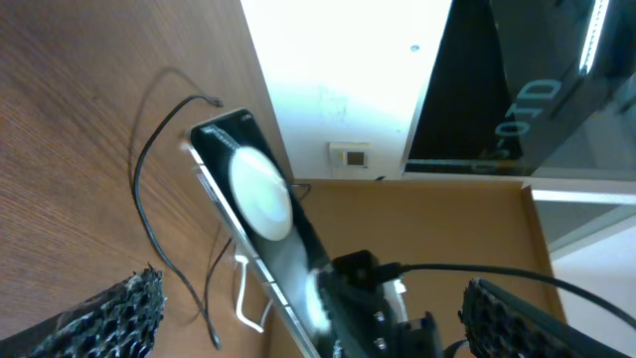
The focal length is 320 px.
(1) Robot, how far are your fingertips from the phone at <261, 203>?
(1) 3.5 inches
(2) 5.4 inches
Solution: 1
